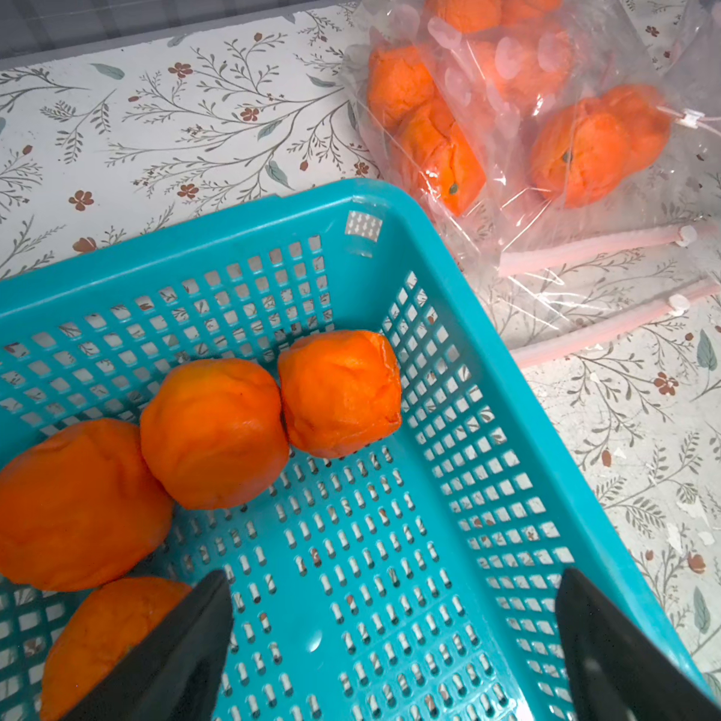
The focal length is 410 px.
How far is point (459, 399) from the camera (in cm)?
20.2
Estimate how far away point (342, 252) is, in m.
0.219
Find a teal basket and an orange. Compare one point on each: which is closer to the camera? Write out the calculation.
Teal basket: pixel (393, 562), depth ≈ 23.8 cm
Orange: pixel (77, 512), depth ≈ 16.7 cm
Compare the depths: 16.7 < 23.8
Closer to the camera: orange
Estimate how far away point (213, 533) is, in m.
0.231
